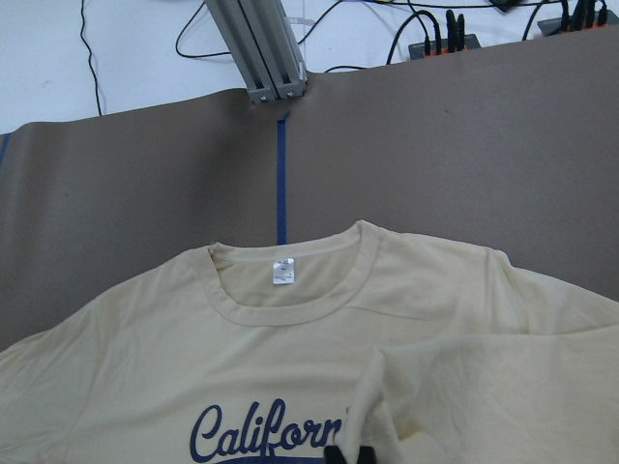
**Of the point at [329, 123] and the point at [598, 135], which one is farther from the camera? Reply in plain English.**
The point at [329, 123] is further away.

**Of the point at [458, 33] and the point at [262, 171], which one is farther from the camera? Reply in plain English.**
The point at [458, 33] is further away.

**Of the point at [552, 423] and the point at [131, 17], which one is farther from the camera? Reply in plain English.**
The point at [131, 17] is further away.

**How far does the camera sit from the point at [6, 274]? Reply in plain English.**
It's about 52.5 centimeters away.

**Checking: how far is the point at [458, 33] from the point at [552, 423]? Reply in plain English.**
roughly 47.7 centimeters

